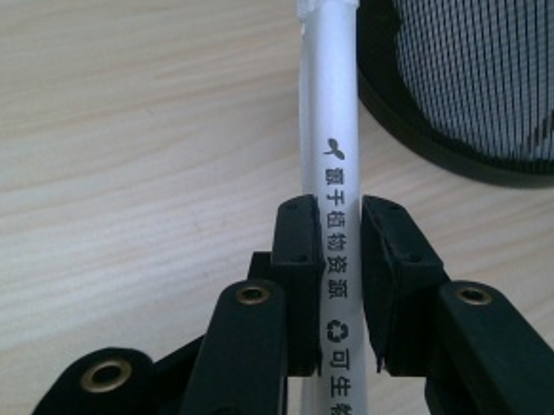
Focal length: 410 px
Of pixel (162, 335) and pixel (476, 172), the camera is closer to pixel (162, 335).
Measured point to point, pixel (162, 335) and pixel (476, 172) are 17.7cm apart.
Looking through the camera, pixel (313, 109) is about 11.3cm away.
